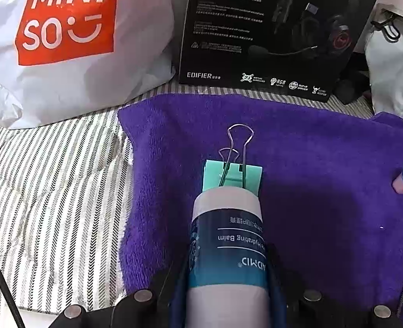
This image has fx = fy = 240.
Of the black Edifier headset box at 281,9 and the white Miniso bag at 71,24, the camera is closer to the white Miniso bag.
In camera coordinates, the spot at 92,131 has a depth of 21.6 cm.
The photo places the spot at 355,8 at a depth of 19.0 cm.
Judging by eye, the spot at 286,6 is 20.2 cm from the camera.
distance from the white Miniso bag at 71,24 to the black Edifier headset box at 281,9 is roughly 20.0 cm
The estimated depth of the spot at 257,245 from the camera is 9.3 cm.
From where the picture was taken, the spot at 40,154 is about 19.1 cm away.
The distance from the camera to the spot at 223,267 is 8.4 cm.
